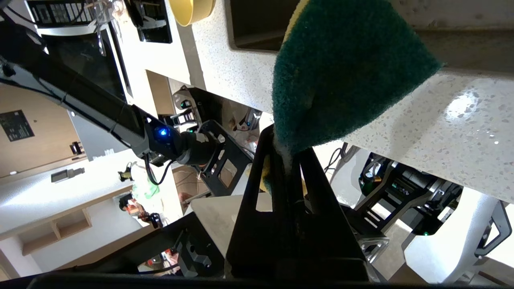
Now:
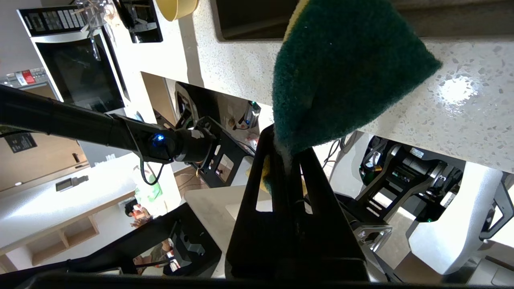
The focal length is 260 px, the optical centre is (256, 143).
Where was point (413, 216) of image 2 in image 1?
[410, 229]
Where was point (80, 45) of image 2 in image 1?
[86, 39]
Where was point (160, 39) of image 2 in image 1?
[170, 40]
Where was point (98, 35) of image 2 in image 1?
[104, 30]
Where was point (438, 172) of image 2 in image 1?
[437, 186]
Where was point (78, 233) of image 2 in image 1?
[70, 225]
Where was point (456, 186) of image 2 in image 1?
[455, 201]
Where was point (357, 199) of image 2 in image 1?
[356, 209]
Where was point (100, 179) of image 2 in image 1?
[97, 172]
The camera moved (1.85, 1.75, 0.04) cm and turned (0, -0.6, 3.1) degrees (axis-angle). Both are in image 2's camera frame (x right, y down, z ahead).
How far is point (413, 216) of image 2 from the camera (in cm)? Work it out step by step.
In image 1: (410, 229)
Lens distortion: small
Without the rotation = (410, 229) rotated by (0, 0.6, -3.1) degrees = (418, 221)
Parallax in x = 418 − 413 = 5 px, too small to triangulate
Depth ≈ 105.0 cm
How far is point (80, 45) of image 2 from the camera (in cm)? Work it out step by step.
In image 1: (86, 39)
Lens distortion: small
Without the rotation = (86, 39) rotated by (0, 0.6, -3.1) degrees = (85, 49)
Parallax in x = 85 − 80 = 5 px, too small to triangulate
Depth ≈ 114.9 cm
